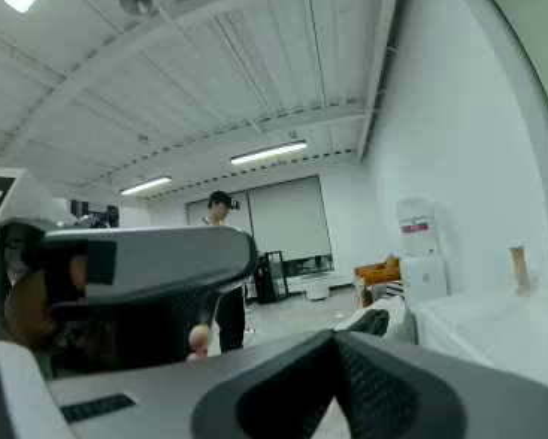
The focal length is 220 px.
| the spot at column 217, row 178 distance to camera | 4.43 m |
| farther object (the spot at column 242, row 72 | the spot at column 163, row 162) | the spot at column 163, row 162 |
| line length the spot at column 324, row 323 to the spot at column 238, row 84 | 3.00 m |
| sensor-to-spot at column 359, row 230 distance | 3.77 m |
